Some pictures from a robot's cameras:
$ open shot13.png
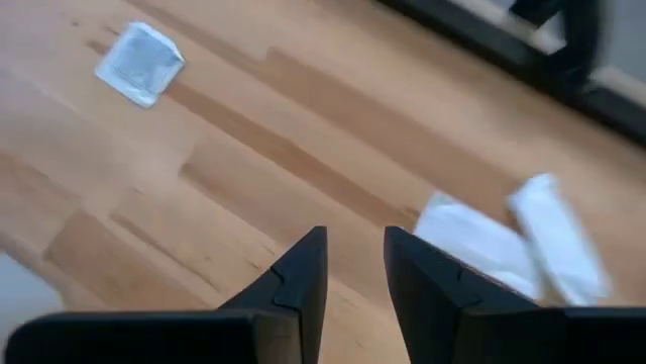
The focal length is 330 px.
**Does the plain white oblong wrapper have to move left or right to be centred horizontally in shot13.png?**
Left.

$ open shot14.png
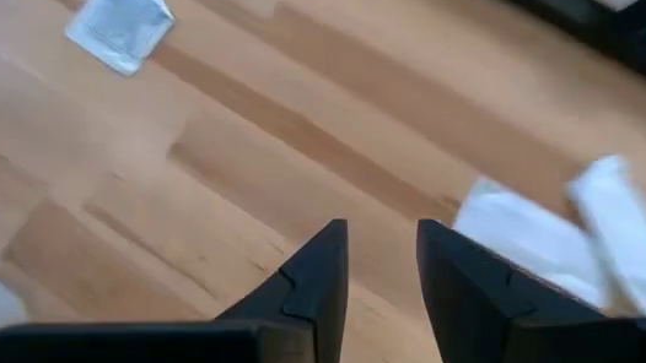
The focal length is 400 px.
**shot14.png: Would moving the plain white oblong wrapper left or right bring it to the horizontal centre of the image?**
Left.

